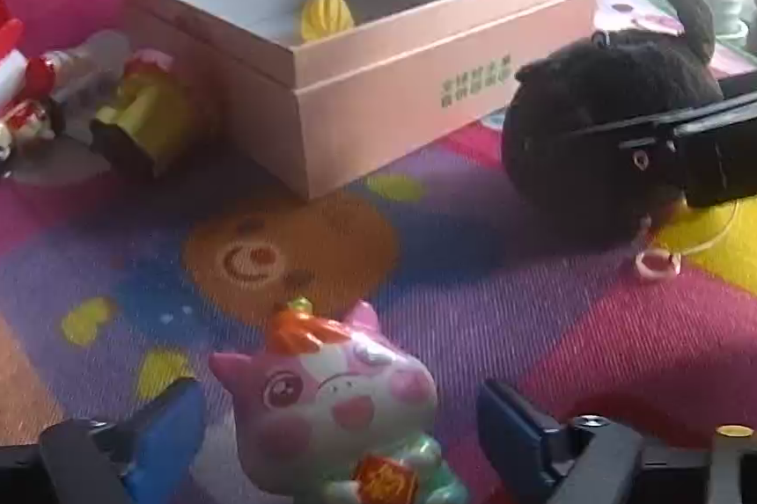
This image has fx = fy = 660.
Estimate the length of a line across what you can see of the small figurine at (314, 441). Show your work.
Actual size ≈ 4.1 cm
Edge pixels: (242, 464), (436, 403)
Size in pixels = √((436 − 242)² + (464 − 403)²) = 203 px
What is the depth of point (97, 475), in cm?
8.1
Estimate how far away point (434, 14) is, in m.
0.266
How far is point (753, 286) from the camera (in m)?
0.210
